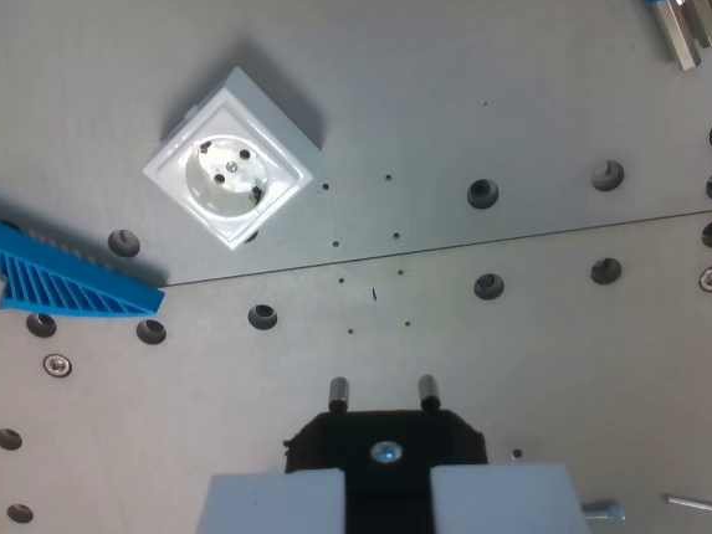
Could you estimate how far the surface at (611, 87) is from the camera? Approximately 0.41 meters.
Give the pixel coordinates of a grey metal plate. (466, 103)
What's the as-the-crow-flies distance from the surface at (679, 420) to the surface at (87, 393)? Approximately 0.37 meters.
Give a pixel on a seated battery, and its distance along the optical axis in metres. Not in view.
